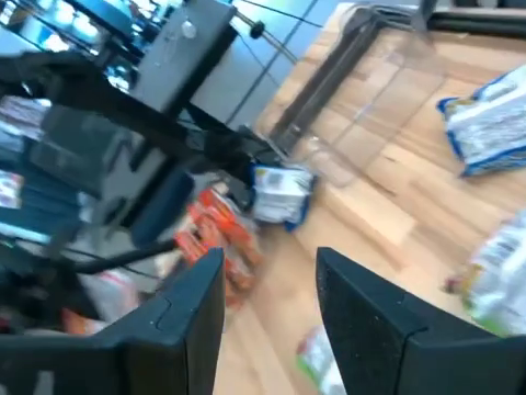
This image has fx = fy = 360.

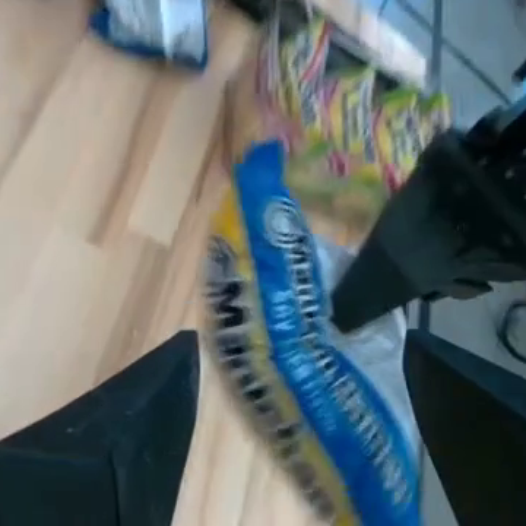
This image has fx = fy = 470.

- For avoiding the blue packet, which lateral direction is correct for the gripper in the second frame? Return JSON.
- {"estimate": "right"}
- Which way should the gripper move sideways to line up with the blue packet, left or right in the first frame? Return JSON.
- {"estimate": "right"}
